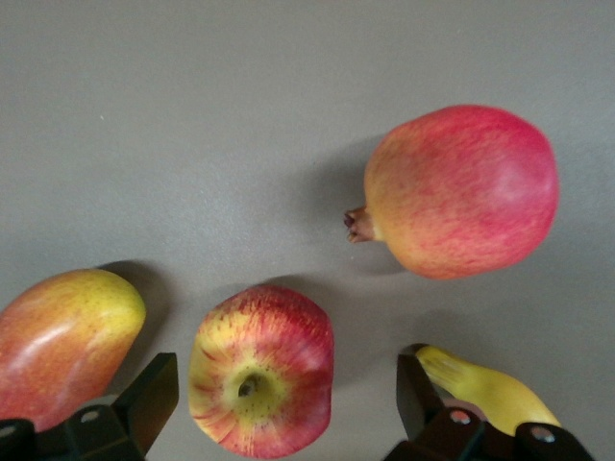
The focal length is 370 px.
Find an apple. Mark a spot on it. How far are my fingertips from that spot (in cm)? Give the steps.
Where the fingertips would meet: at (287, 375), depth ≈ 16.4 cm
Apple: at (262, 369), depth ≈ 14.9 cm
Ahead = object depth − fingertip depth = 14.9 − 16.4 = -1.5 cm
Right of the fingertips ≈ -0.9 cm
Down from the fingertips ≈ -0.8 cm
Total distance = √(ahead² + right² + down²) = √((-1.5)² + (-0.9)² + (-0.8)²) = 1.9 cm
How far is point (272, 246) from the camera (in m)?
0.208
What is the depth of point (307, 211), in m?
0.205
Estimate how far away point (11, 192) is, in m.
0.217
